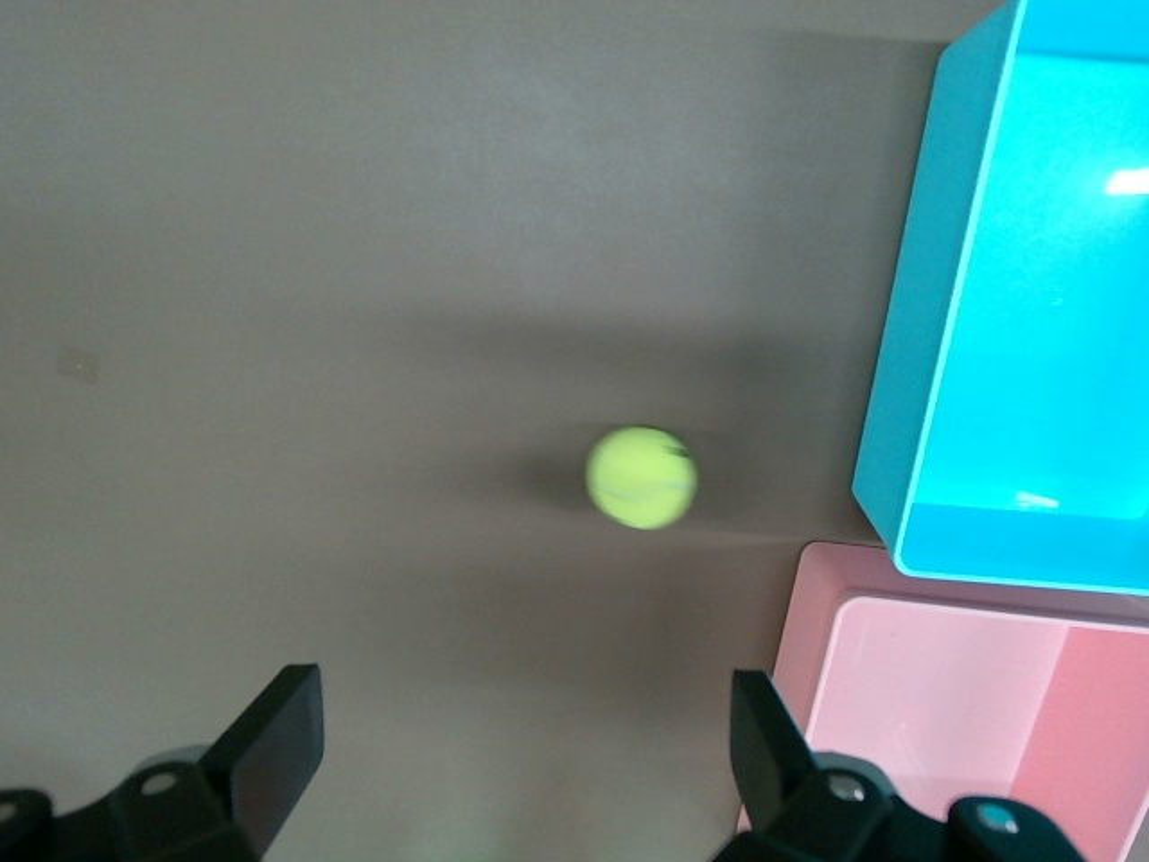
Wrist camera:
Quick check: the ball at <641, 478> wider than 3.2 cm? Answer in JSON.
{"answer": true}

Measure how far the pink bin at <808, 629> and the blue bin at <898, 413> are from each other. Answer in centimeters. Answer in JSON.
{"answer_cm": 16.0}

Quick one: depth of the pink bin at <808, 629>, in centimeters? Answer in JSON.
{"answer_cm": 47.9}

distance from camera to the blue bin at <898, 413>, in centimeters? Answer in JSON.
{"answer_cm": 43.2}

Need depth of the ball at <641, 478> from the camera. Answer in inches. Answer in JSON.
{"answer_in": 17.7}

